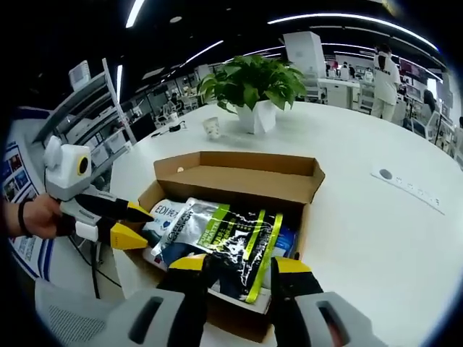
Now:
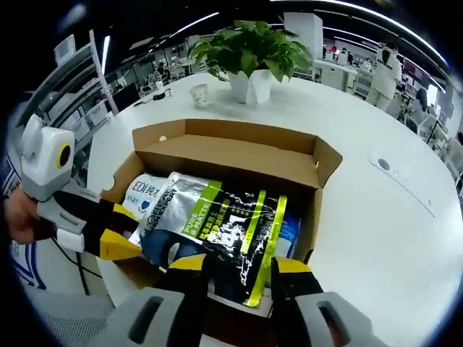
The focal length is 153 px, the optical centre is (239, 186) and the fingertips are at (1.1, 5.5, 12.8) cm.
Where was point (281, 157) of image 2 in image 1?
[282, 181]
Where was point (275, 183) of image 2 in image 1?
[274, 204]
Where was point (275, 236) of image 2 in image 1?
[271, 246]
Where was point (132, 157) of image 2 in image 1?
[154, 185]
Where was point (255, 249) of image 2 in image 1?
[255, 256]
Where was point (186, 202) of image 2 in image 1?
[200, 221]
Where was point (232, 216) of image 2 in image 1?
[237, 231]
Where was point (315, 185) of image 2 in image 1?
[303, 201]
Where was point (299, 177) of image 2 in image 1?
[292, 196]
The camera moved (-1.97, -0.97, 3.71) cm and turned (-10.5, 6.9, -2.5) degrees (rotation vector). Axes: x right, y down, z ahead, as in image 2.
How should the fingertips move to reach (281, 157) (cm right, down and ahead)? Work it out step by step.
Match in image 1: (282, 181)
Lens distortion: small
With the camera's turn undone = (282, 181) rotated by (10.5, -6.9, 2.5) degrees = (264, 154)
Parallax in x = 264 - 281 = -17 px
Pixels from centre = 264 - 239 = 25 px
Depth = (focal length * move right - pixels from centre * move ahead) / parallax = (153 * (-1.97) - 25 * 3.71) / (-17) = (-301.41 - 92.75) / (-17) = -394.16 / (-17) = 23.2 cm
Right of the camera: about 6.7 cm
Down from the camera: about -4.6 cm
Offset = (right, down, depth) - fingertips = (6.7, -4.6, 23.2) - (1.1, 5.5, 12.8) = (5.6, -10.1, 10.4) cm
Between the fingers? no
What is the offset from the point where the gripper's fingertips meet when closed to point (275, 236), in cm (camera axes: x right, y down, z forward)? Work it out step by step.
Match in image 1: (271, 246)
Lens distortion: small
With the camera's turn undone = (271, 246) rotated by (10.5, -6.9, 2.5) degrees = (249, 216)
Parallax in x = 249 - 275 = -26 px
Pixels from centre = 249 - 239 = 10 px
Depth = (focal length * move right - pixels from centre * move ahead) / parallax = (153 * (-1.97) - 10 * 3.71) / (-26) = (-301.41 - 37.1) / (-26) = -338.51 / (-26) = 13.0 cm
Right of the camera: about 3.2 cm
Down from the camera: about 4.5 cm
Offset = (right, down, depth) - fingertips = (3.2, 4.5, 13.0) - (1.1, 5.5, 12.8) = (2.1, -1.0, 0.2) cm
Between the fingers? maybe
